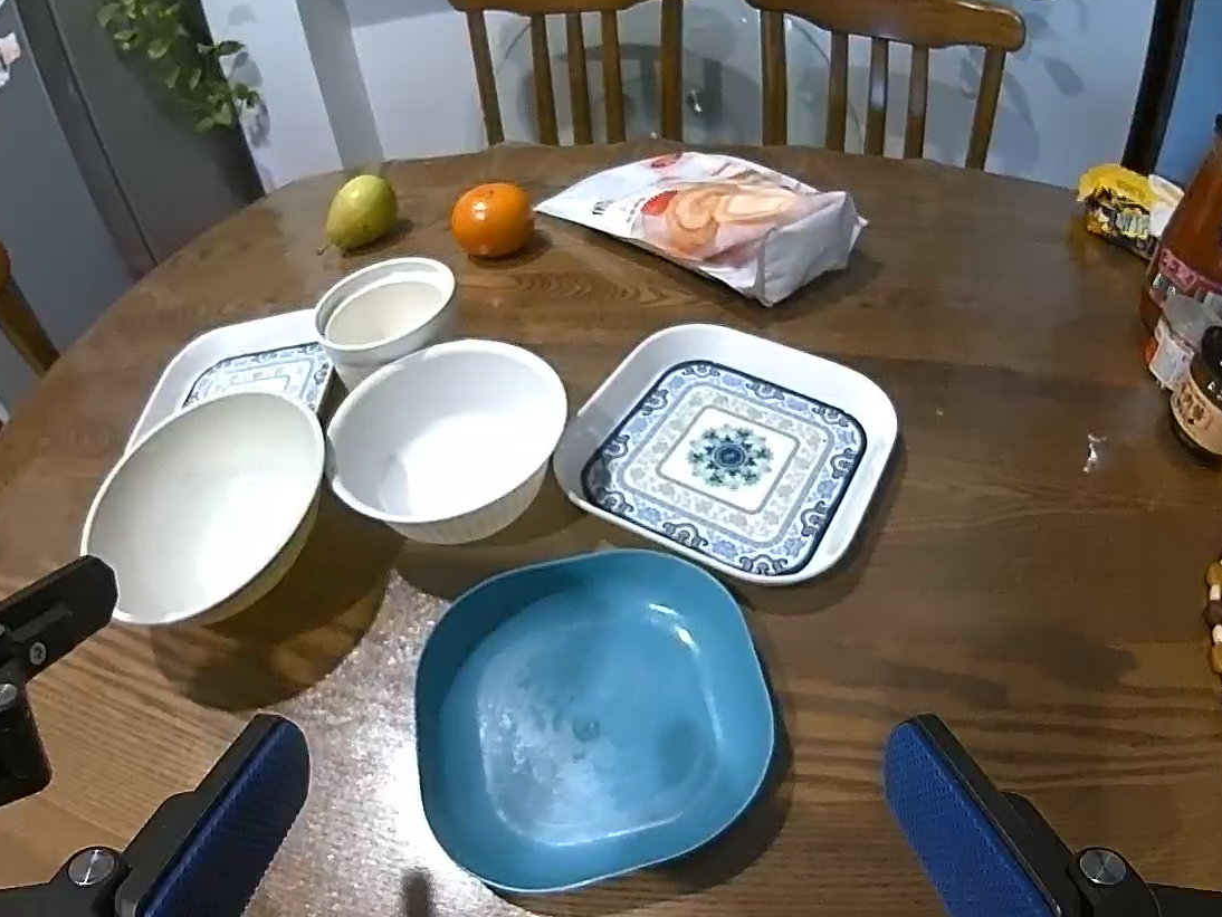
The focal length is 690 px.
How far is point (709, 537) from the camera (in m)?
0.316
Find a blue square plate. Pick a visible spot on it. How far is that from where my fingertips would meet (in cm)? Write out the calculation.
Where the fingertips would meet: at (603, 707), depth ≈ 12.9 cm
Blue square plate: at (594, 723), depth ≈ 26.2 cm
Forward = object depth - fingertip depth = 26.2 - 12.9 = 13.3 cm
Right of the fingertips ≈ -0.2 cm
Down from the fingertips ≈ 4.4 cm
Distance = √(forward² + right² + down²) = √(13.3² + (-0.2)² + 4.4²) = 14.0 cm
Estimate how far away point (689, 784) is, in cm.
24.1
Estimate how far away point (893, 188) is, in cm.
53.2
